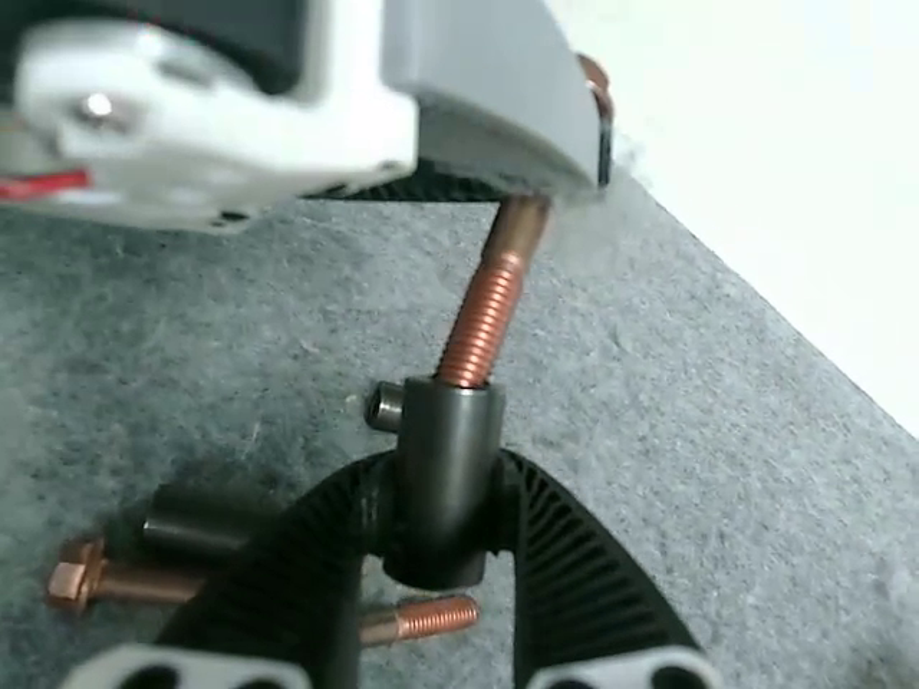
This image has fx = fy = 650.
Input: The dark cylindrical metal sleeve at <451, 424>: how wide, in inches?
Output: 0.6 inches
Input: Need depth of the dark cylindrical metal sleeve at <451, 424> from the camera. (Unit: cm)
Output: 10.6 centimeters
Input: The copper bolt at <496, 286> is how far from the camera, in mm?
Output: 122 millimeters
